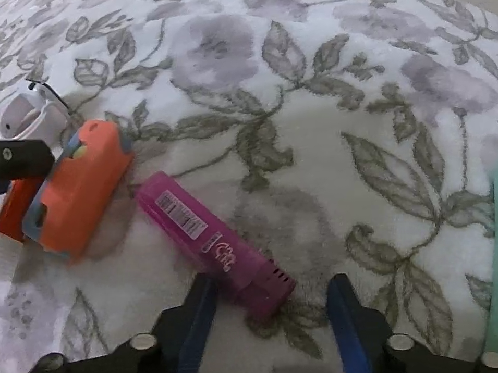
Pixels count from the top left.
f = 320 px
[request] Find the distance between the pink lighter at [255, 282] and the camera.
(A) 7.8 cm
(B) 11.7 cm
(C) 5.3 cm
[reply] B
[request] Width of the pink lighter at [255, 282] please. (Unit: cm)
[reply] 1.9 cm.
